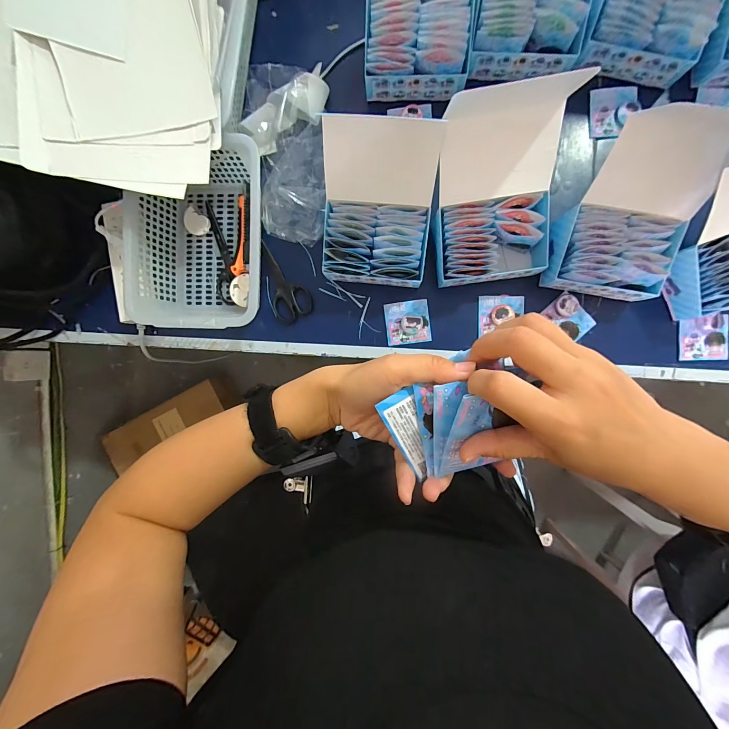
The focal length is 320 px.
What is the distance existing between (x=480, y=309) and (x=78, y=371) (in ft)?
4.505

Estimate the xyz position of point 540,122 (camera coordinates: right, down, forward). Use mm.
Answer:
(210, -290, 380)

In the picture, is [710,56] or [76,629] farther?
[710,56]

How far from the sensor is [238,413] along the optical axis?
0.797ft

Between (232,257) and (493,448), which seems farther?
(232,257)

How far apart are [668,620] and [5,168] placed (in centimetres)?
139.4

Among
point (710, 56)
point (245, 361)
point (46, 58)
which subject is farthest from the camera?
point (245, 361)

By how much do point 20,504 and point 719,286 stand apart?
5.606ft

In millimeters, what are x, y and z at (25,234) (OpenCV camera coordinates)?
(-494, -189, 464)

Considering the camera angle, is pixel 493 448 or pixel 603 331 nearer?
pixel 493 448

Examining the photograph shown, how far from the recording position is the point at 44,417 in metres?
0.982

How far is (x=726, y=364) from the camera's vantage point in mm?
481

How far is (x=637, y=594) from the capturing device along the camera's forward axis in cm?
74.2

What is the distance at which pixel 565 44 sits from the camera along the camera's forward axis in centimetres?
43.8

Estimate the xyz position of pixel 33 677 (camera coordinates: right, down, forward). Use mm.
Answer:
(-161, 152, 155)

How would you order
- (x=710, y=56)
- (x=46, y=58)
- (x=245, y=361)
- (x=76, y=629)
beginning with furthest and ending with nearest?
(x=245, y=361)
(x=710, y=56)
(x=46, y=58)
(x=76, y=629)

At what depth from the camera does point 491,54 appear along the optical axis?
0.449 m

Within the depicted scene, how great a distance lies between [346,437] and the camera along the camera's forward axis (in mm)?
282

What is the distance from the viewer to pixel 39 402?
0.974 metres

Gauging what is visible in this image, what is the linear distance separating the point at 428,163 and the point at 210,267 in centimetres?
37.0

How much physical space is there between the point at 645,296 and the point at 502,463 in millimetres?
406

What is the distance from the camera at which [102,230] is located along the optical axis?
489 millimetres

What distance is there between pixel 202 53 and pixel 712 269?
2.340 ft
